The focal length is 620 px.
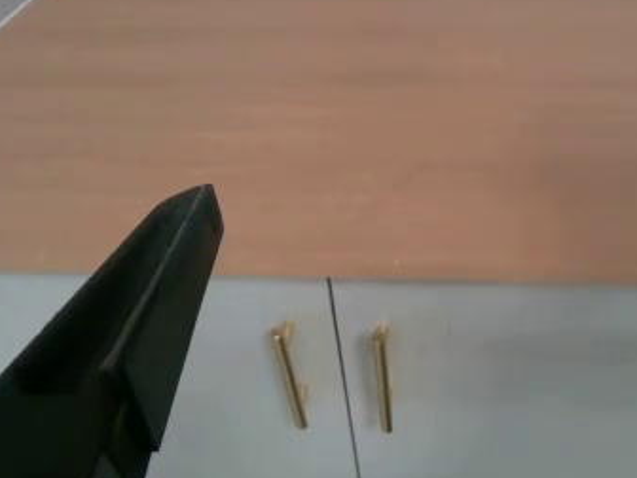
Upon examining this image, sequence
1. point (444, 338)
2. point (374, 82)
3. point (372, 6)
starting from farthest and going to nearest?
point (372, 6), point (374, 82), point (444, 338)

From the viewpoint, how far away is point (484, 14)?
72.2cm

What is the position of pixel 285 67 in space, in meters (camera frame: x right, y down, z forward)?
(-0.032, -0.178, 0.650)

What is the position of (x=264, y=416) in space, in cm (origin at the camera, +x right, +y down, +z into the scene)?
(-5.3, 18.3, 65.9)

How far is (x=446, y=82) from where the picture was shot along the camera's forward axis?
60.4 centimetres

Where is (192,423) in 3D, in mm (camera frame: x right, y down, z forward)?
(-132, 199, 694)

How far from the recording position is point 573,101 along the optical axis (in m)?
0.564

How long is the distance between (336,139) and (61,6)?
467 millimetres

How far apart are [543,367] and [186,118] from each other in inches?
15.49

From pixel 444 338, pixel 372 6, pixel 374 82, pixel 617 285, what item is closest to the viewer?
pixel 617 285

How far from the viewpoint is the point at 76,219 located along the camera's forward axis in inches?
19.74

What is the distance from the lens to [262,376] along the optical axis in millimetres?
594

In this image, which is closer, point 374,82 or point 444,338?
point 444,338

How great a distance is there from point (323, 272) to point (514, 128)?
0.232 metres

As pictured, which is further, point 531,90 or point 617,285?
point 531,90

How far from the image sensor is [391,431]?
0.657 metres

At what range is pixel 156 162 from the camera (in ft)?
1.790

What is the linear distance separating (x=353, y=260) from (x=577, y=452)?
401mm

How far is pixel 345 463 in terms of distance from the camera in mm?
737

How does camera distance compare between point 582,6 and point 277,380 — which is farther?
point 582,6

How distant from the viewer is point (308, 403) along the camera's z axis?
0.625 metres

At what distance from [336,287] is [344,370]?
129 mm

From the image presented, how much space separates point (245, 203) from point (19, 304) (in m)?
0.209
